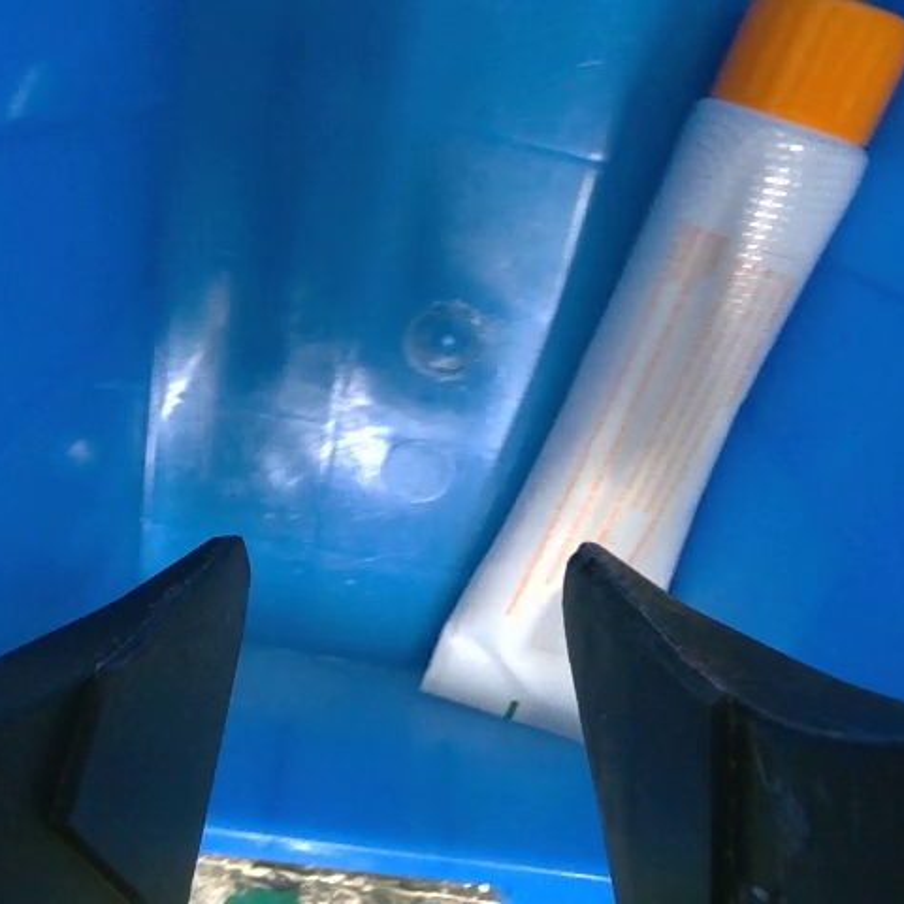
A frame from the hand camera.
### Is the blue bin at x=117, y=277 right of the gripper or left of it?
left

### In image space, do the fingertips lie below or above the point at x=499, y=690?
above

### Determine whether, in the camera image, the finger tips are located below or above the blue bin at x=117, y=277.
below

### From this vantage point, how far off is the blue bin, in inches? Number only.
6.0

